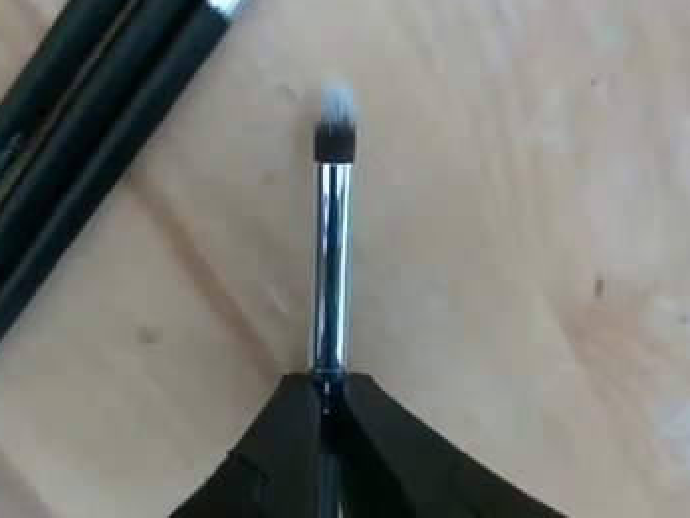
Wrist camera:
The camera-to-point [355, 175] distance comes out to 11.1cm.
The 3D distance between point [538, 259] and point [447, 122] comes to 3.1cm.
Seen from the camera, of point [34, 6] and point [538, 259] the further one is point [538, 259].
